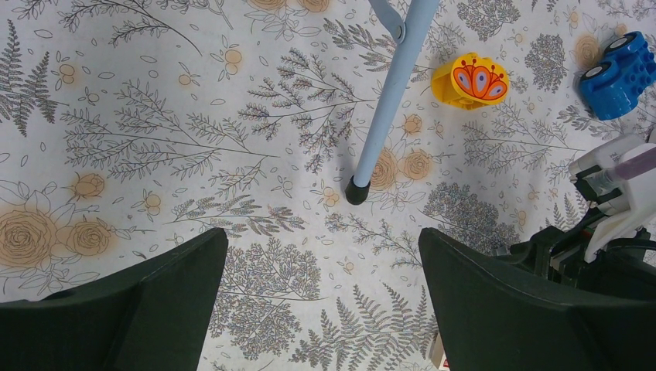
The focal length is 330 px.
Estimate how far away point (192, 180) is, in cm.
26.5
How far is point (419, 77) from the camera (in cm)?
31.6
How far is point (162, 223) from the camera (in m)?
0.261
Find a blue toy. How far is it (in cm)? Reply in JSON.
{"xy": [613, 84], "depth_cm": 34.0}
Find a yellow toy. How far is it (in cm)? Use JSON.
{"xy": [470, 83], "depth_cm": 29.7}
